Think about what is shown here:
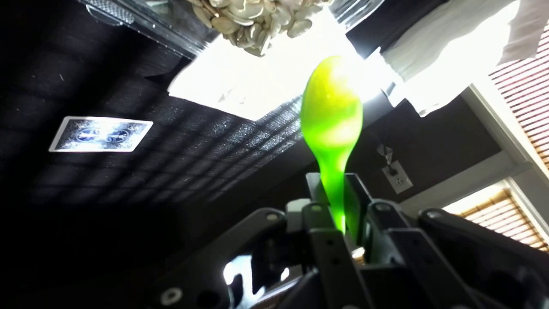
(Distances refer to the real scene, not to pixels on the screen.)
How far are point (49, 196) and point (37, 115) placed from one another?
0.18m

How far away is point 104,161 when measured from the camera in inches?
15.96

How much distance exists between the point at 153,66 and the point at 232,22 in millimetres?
113

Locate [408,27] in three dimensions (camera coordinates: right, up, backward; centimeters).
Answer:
(14.4, 14.2, -34.6)

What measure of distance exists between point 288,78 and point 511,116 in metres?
1.00

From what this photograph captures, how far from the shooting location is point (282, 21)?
0.752 ft

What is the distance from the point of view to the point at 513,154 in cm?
108.1

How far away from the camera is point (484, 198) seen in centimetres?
121.4

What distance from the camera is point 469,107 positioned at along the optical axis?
3.716 ft

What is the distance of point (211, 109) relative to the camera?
1.329 feet

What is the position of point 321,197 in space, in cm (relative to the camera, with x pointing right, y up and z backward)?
(2.0, -1.8, -13.9)

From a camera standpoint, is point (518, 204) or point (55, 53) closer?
point (55, 53)

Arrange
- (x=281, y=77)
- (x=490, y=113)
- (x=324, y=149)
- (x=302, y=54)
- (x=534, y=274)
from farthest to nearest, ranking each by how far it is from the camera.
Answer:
(x=490, y=113) → (x=281, y=77) → (x=302, y=54) → (x=324, y=149) → (x=534, y=274)

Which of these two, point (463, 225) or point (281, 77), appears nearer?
point (463, 225)

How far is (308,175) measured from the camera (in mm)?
165

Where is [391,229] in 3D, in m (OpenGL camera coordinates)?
(0.038, -0.024, -0.104)

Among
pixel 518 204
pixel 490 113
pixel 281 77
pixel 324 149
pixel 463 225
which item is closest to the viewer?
pixel 463 225

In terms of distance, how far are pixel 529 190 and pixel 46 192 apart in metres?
1.36

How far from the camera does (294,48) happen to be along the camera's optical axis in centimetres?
32.0

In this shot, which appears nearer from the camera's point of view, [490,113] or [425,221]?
[425,221]

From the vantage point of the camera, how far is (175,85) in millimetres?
315

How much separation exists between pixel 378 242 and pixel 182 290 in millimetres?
67

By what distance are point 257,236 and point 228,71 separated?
25.3cm
